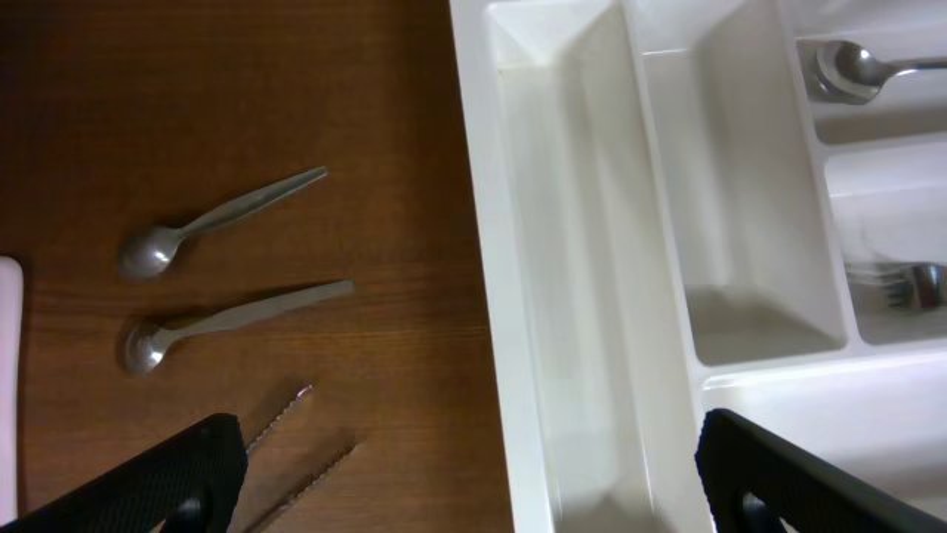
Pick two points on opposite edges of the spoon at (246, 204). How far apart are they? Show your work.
Real size ≈ 12.9 cm
Edge pixels: (119, 268), (322, 167)
Size in pixels = √((322 − 119)² + (268 − 167)²) = 227 px
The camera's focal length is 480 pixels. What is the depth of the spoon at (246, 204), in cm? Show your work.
Depth = focal length × real size / size in pixels = 480 × 12.9 / 227 = 27.3 cm
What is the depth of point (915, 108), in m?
0.296
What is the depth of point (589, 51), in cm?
27.0
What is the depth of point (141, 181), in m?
0.283
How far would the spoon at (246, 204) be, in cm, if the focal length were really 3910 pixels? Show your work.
Depth = focal length × real size / size in pixels = 3910 × 12.9 / 227 = 222.2 cm
